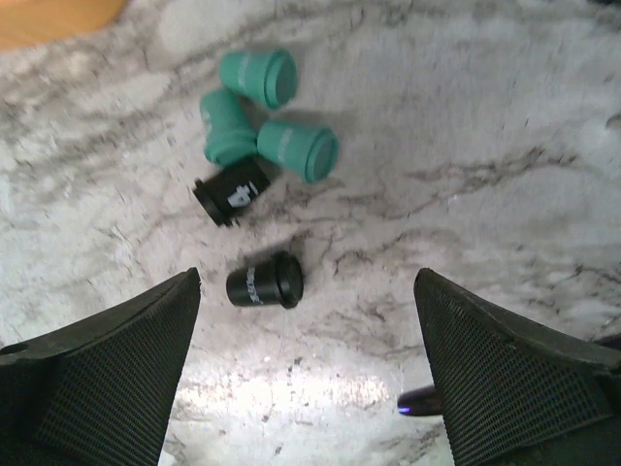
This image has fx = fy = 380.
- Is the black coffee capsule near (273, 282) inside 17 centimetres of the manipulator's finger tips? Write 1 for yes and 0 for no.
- 1
